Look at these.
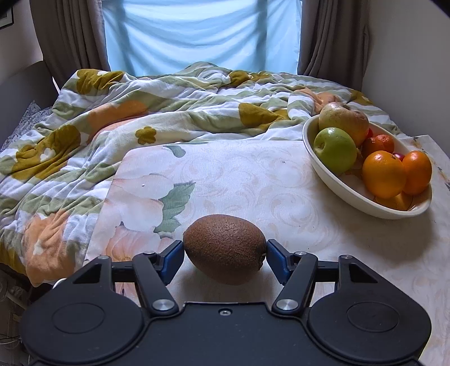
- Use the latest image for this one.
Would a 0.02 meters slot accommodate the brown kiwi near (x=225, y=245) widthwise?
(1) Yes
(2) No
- (2)
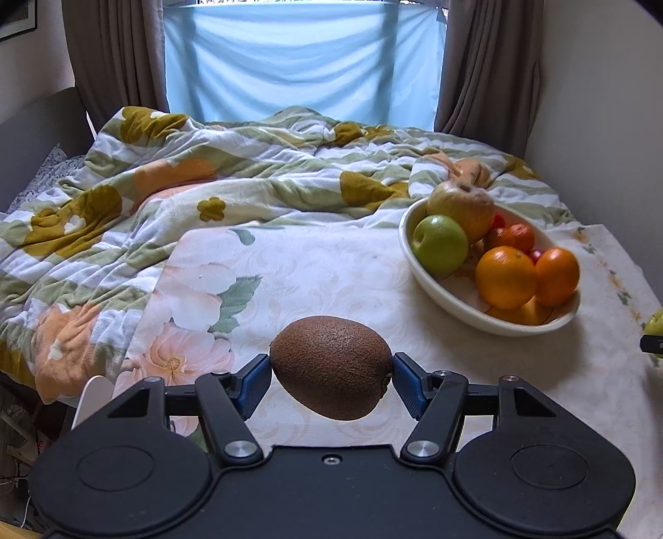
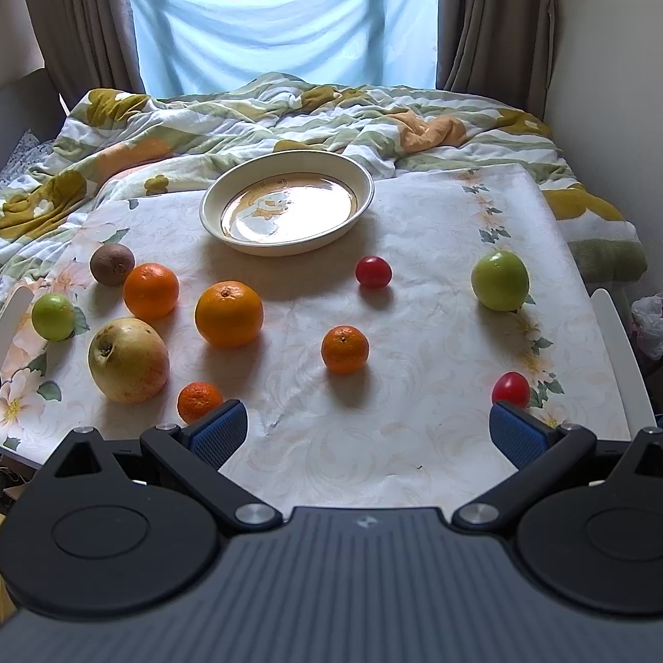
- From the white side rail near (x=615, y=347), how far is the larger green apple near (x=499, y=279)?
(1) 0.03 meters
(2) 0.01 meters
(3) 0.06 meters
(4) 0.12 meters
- (4)
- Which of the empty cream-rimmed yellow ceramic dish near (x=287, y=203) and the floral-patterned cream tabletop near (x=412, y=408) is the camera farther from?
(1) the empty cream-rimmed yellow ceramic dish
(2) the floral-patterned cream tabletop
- (1)
